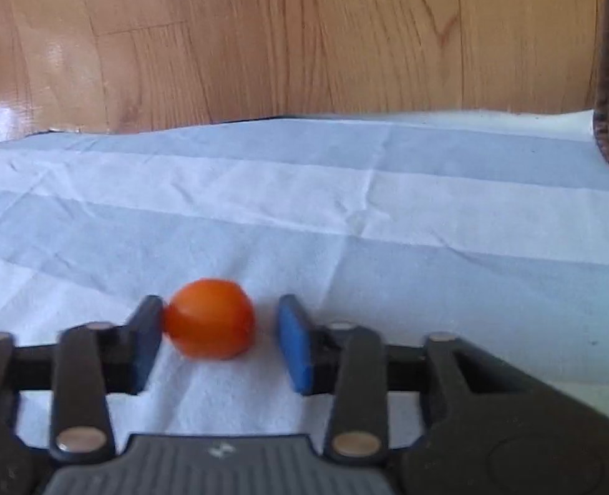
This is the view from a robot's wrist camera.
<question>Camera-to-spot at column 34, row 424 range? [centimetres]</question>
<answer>~12.9 cm</answer>
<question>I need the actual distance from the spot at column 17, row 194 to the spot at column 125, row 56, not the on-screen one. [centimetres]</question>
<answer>~13.0 cm</answer>
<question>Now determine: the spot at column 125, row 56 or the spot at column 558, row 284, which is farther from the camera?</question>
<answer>the spot at column 125, row 56</answer>
